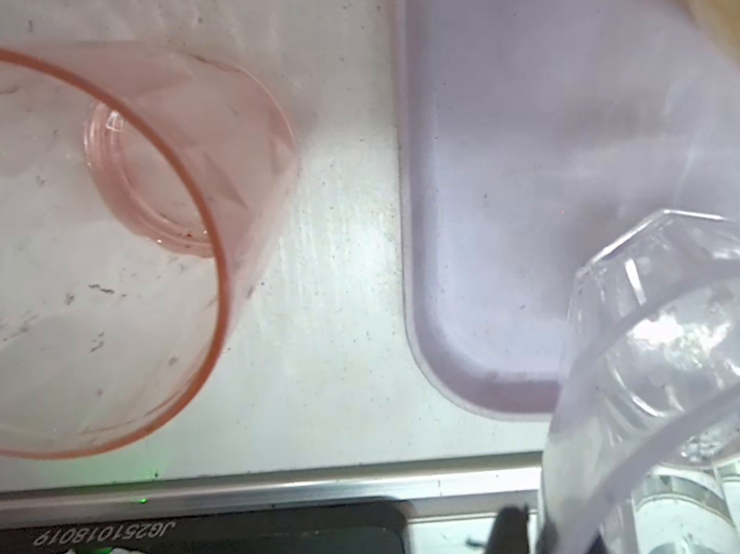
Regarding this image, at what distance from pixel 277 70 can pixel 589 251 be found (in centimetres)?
10.3

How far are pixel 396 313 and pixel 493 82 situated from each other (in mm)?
75

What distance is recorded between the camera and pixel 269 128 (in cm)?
17.8

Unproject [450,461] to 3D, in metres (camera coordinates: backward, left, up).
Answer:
(-0.227, -0.029, -0.058)

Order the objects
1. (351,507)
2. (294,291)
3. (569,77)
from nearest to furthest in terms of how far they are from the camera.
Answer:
(569,77) < (294,291) < (351,507)

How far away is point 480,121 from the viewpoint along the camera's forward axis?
0.583ft

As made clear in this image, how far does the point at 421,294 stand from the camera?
0.660 ft

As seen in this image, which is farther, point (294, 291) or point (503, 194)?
point (294, 291)

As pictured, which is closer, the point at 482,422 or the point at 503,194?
the point at 503,194

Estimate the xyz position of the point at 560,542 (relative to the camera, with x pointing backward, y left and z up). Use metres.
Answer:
(-0.083, -0.025, -0.031)

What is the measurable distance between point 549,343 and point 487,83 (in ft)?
0.26

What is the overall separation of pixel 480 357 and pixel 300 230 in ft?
0.22

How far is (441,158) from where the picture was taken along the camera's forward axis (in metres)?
0.18

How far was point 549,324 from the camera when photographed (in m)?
0.20

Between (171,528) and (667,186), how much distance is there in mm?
194

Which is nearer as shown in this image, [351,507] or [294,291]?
[294,291]

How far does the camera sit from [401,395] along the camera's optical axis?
0.723ft

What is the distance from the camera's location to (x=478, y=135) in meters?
0.18

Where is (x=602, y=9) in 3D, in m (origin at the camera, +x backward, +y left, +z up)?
(-0.159, -0.063, 0.068)

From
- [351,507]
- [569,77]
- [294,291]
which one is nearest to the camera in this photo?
[569,77]

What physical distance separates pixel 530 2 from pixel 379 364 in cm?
11.6

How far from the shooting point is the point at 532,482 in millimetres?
226

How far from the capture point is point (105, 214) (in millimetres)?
206
